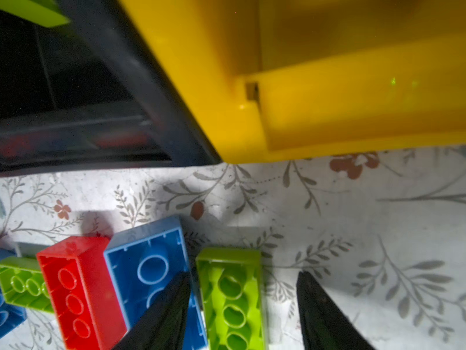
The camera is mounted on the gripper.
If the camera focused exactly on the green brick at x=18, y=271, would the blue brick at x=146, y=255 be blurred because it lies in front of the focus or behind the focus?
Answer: in front of the focus
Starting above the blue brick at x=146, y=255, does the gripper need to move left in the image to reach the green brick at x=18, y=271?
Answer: yes
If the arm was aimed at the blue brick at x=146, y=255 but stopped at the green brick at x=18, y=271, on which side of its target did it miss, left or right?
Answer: left
